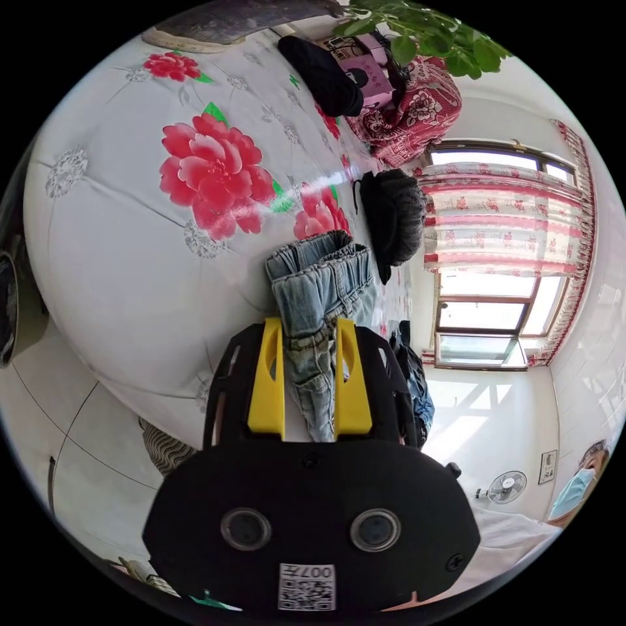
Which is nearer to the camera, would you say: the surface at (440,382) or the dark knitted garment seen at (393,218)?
the dark knitted garment seen at (393,218)
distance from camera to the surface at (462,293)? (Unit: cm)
about 190.4 centimeters
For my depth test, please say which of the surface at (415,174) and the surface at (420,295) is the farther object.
the surface at (420,295)
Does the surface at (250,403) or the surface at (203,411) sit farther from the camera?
the surface at (203,411)
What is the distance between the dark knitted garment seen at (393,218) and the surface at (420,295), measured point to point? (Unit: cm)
about 176.2 centimeters
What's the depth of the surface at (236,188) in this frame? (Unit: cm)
about 12.3 centimeters
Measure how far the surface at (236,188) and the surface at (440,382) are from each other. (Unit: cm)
about 279.4 centimeters
